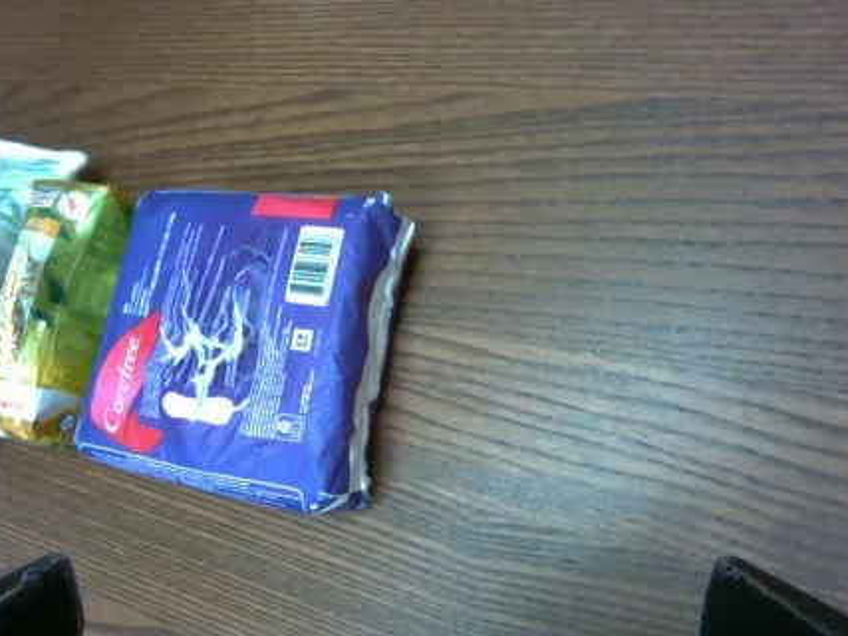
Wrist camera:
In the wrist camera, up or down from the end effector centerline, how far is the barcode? 0.6 cm up
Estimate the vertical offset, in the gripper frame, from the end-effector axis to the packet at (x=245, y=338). 3.0 cm down
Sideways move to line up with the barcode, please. 2.8 cm left
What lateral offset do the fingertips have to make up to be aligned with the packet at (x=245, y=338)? 5.8 cm left
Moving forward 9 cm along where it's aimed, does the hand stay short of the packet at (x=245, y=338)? Yes
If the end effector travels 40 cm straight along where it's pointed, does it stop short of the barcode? No
